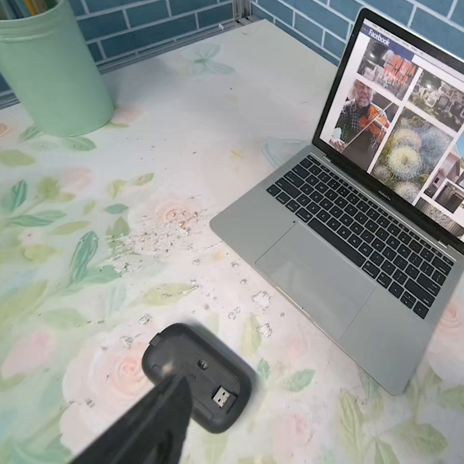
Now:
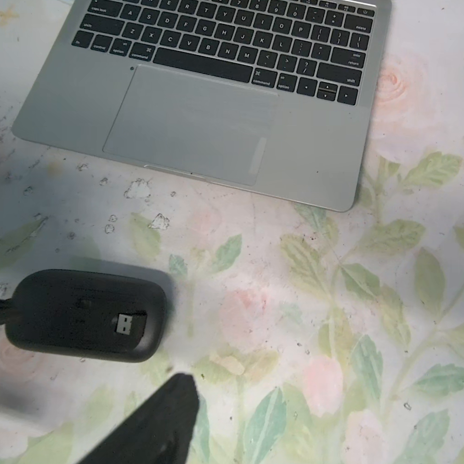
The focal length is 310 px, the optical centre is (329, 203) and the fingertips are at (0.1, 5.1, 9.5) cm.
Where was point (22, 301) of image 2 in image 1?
[167, 340]
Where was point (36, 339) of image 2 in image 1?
[158, 373]
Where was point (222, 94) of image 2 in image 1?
[340, 267]
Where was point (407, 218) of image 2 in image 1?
[436, 427]
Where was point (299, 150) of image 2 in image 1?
[377, 331]
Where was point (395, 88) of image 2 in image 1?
[453, 321]
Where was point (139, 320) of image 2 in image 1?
[231, 399]
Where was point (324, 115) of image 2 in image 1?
[401, 316]
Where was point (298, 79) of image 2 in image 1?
[392, 281]
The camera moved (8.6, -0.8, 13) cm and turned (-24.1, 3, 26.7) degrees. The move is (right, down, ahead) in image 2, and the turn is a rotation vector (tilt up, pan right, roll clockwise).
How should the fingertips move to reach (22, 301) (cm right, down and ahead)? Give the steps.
Match in image 1: (167, 340)
Lens distortion: small
With the camera's turn undone = (167, 340) rotated by (24.1, -3, -26.7) degrees = (212, 261)
Disparity in x = 212 - 22 = 190 px
Pixels from centre = 212 - 329 = -117 px
Depth = (focal length × move right - pixels from centre × move ahead) / disparity = (310 × 8.6 - (-117) × 13) / 190 = (2666 - (-1521)) / 190 = 4187 / 190 = 22.0 cm
Right of the camera ≈ -21.9 cm
Down from the camera ≈ 6.5 cm
Offset = (right, down, depth) - fingertips = (-21.9, 6.5, 22.0) - (0.1, 5.1, 9.5) = (-22.0, 1.4, 12.5) cm
Between the fingers? no
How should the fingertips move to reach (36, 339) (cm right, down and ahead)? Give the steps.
Match in image 1: (158, 373)
Lens distortion: small
With the camera's turn undone = (158, 373) rotated by (24.1, -3, -26.7) degrees = (221, 285)
Disparity in x = 221 - 36 = 185 px
Pixels from centre = 221 - 329 = -108 px
Depth = (focal length × move right - pixels from centre × move ahead) / disparity = (310 × 8.6 - (-108) × 13) / 185 = (2666 - (-1404)) / 185 = 4070 / 185 = 22.0 cm
Right of the camera ≈ -20.9 cm
Down from the camera ≈ 9.0 cm
Offset = (right, down, depth) - fingertips = (-20.9, 9.0, 22.0) - (0.1, 5.1, 9.5) = (-21.0, 3.9, 12.5) cm
Between the fingers? no
